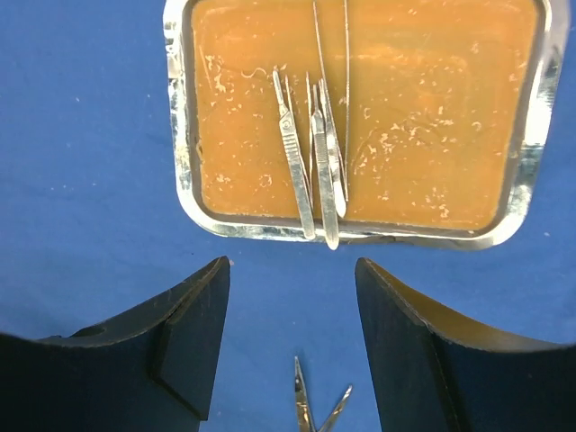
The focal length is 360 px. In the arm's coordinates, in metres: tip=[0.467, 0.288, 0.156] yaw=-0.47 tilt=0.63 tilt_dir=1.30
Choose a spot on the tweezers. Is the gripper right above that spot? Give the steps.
Tweezers: at (302, 188)
Spot straight below the gripper: (318, 202)
Error right in the image ≈ -0.011 m
Error up in the image ≈ 0.010 m
Image right, in the arm's axes = (cos(yaw), sin(yaw)) = (cos(-0.47), sin(-0.47)) = (0.892, -0.453)
Image up, in the arm's axes = (-sin(yaw), cos(yaw)) = (0.453, 0.892)
Move = error right × image right + error up × image up = -0.011 × (0.892, -0.453) + 0.010 × (0.453, 0.892) = (-0.005, 0.014) m
Goal = tip + move = (0.467, 0.288) + (-0.005, 0.014) = (0.462, 0.302) m
Distance to move = √((-0.005)² + 0.014²) = 0.015 m
Lined up (within 0.02 m)? 0.015 < 0.02, so yes
